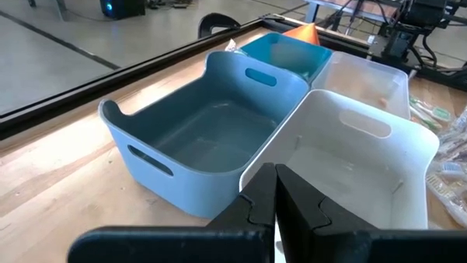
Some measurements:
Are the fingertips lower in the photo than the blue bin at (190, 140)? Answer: yes
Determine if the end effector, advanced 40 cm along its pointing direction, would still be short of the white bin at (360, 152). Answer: no
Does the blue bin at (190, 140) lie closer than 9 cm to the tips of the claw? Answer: no
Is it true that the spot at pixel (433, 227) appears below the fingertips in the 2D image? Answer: yes
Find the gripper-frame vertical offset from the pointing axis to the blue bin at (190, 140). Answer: down: 5.7 cm
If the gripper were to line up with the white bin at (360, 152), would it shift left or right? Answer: right
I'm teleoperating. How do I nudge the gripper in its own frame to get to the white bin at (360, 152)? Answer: right: 12.2 cm, then down: 6.7 cm, then forward: 18.2 cm
